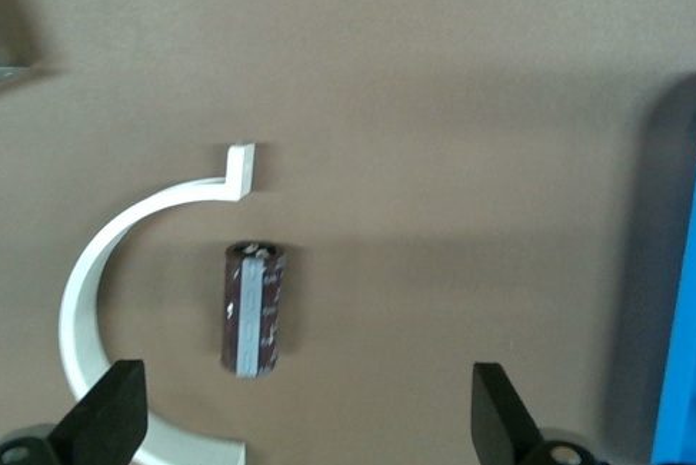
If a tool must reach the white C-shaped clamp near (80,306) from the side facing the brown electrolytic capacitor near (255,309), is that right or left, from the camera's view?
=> right
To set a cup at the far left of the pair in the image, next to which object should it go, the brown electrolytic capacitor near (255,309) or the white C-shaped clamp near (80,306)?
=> the white C-shaped clamp
